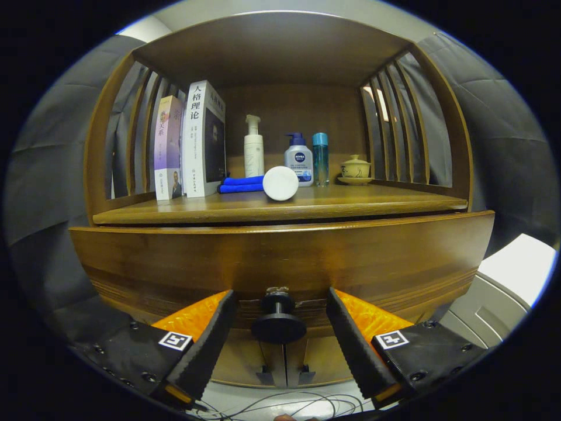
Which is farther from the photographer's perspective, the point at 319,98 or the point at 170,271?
the point at 319,98

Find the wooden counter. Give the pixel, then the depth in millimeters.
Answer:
(373, 206), 153 millimeters

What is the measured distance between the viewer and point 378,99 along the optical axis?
1.219ft

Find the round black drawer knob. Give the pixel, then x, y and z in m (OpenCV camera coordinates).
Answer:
[277, 321], at (-0.002, 0.083, 0.105)

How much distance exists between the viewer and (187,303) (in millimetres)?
146

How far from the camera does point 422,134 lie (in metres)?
0.253

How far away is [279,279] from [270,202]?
0.285ft

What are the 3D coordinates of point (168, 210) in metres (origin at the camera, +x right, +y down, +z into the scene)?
(-0.113, -0.001, 0.170)

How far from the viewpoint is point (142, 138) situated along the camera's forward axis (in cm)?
27.8

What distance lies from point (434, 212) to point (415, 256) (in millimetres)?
63

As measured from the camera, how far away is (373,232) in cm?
13.4

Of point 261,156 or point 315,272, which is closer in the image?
point 315,272

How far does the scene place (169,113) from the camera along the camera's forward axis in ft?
0.867

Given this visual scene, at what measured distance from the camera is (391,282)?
0.141 metres

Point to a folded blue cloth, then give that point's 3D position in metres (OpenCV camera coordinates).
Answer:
[241, 182], at (-0.073, -0.059, 0.347)

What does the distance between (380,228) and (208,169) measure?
30.2 centimetres

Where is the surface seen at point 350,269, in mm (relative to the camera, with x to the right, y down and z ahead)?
(56, 54, 138)

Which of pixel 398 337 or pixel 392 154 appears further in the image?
pixel 392 154

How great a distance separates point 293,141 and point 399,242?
12.89 inches

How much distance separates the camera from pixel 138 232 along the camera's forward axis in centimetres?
13.5

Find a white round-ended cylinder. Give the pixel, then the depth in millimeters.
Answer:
(280, 183), 192 millimeters
